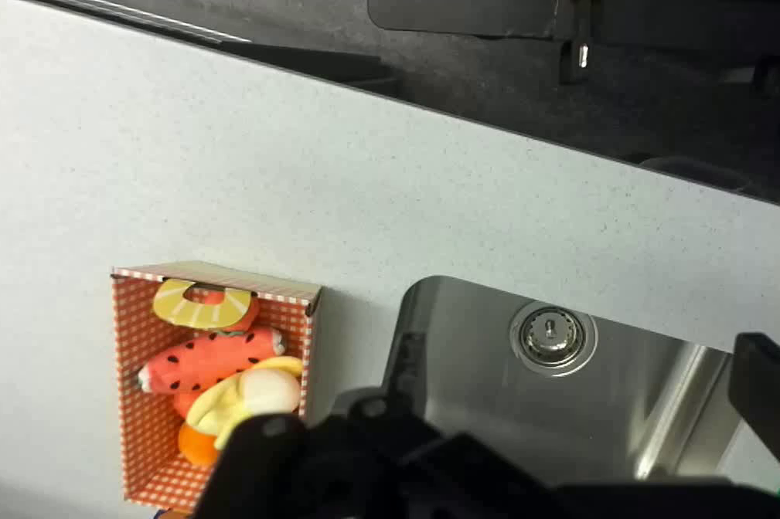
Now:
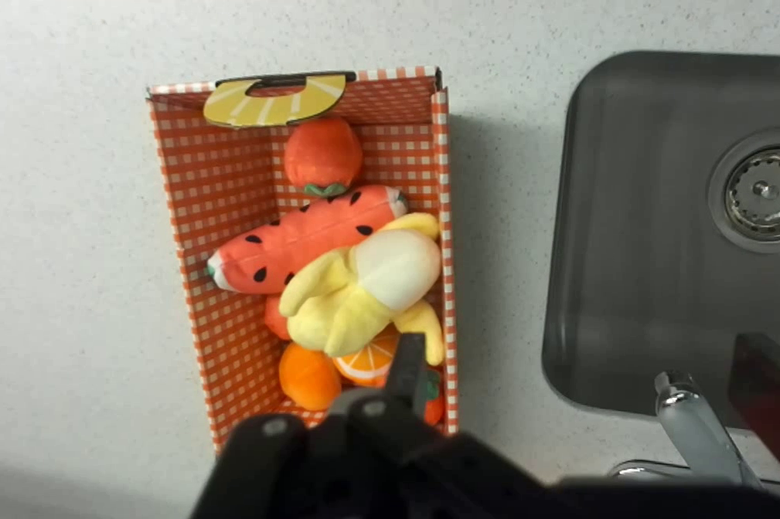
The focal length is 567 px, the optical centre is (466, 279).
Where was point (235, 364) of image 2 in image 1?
[147, 436]
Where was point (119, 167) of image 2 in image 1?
[67, 267]
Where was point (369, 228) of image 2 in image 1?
[256, 360]
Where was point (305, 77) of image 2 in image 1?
[224, 288]
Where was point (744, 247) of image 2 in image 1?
[528, 367]
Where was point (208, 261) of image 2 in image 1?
[138, 374]
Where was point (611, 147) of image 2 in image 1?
[447, 291]
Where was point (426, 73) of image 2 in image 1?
[302, 303]
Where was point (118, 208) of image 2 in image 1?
[62, 294]
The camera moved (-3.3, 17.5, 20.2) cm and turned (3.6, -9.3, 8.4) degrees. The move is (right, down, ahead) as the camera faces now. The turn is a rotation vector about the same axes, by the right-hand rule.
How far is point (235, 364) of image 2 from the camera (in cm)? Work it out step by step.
Same point in image 1: (147, 436)
Lens distortion: small
Without the rotation = (147, 436) rotated by (-3.6, 9.3, -8.4) degrees = (280, 499)
Parallax in y = 499 - 364 = 135 px
Pixels from centre = 499 - 279 = 220 px
Depth = (focal length · move down - pixels from centre · move ahead) / parallax = (567 · 17.5 - 220 · 20.2) / 135 = (9922.5 - 4444) / 135 = 5478.5 / 135 = 40.6 cm
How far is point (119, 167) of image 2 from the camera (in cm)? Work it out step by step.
Same point in image 1: (67, 267)
Lens distortion: small
Without the rotation = (67, 267) rotated by (-3.6, 9.3, -8.4) degrees = (195, 349)
Parallax in y = 349 - 167 = 182 px
Pixels from centre = 349 - 279 = 70 px
Depth = (focal length · move down - pixels from centre · move ahead) / parallax = (567 · 17.5 - 70 · 20.2) / 182 = (9922.5 - 1414) / 182 = 8508.5 / 182 = 46.8 cm
